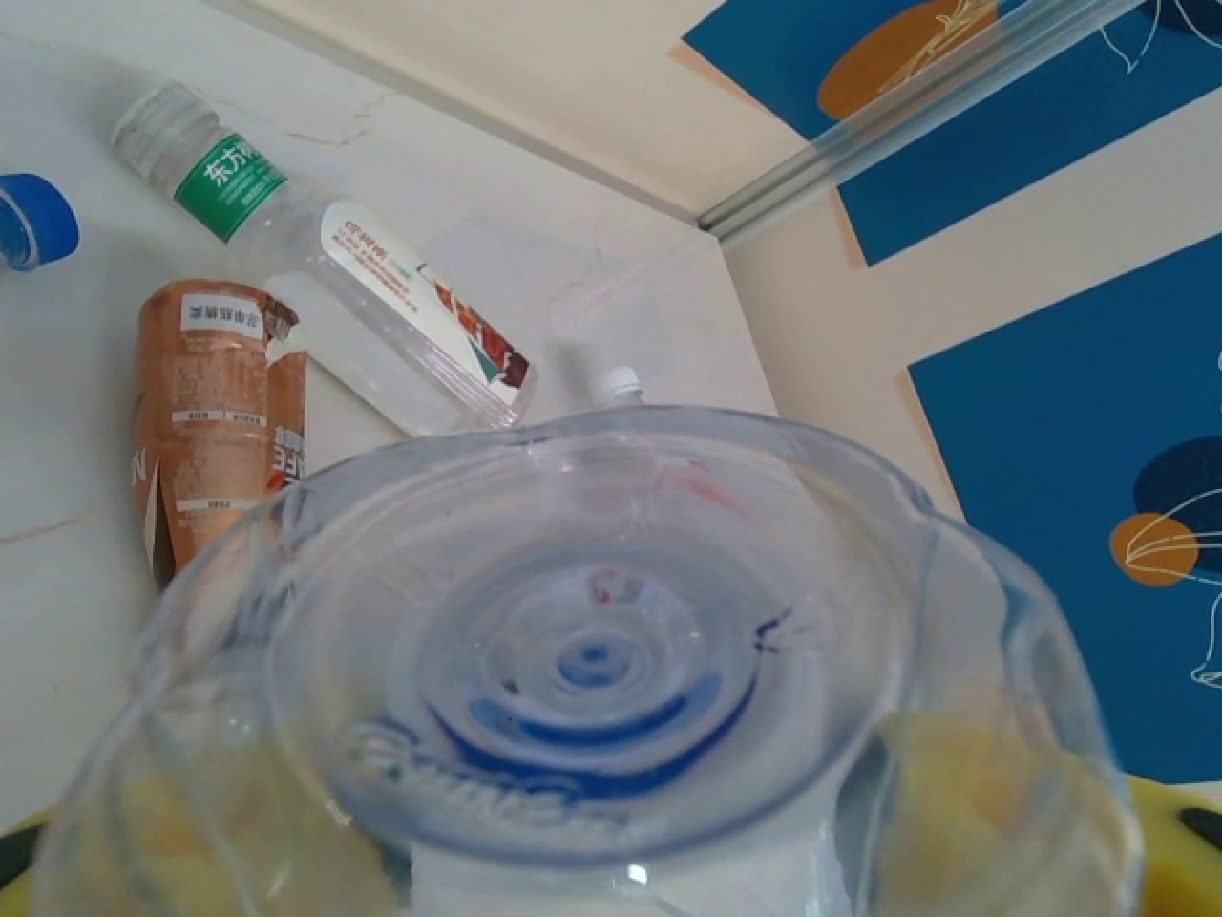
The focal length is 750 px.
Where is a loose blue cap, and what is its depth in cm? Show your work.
Pixel: (29, 220)
Edges: (40, 176), (40, 266)
Size in pixels = 266 - 176 = 90 px
Real size ~ 3.0 cm
Distance = focal length * real size / size in pixels = 750 * 3.0 / 90 = 25.0 cm
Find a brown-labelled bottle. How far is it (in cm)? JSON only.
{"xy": [210, 419], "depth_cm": 25.8}
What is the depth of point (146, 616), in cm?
27.0
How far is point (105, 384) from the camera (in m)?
0.288
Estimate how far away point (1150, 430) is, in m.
0.632
